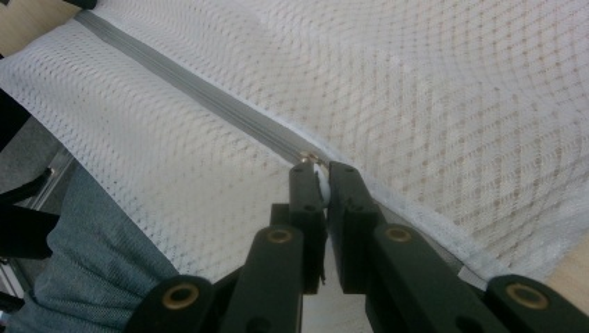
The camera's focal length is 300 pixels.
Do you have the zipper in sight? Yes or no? yes
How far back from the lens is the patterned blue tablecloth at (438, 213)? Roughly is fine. I can't spot any patterned blue tablecloth.
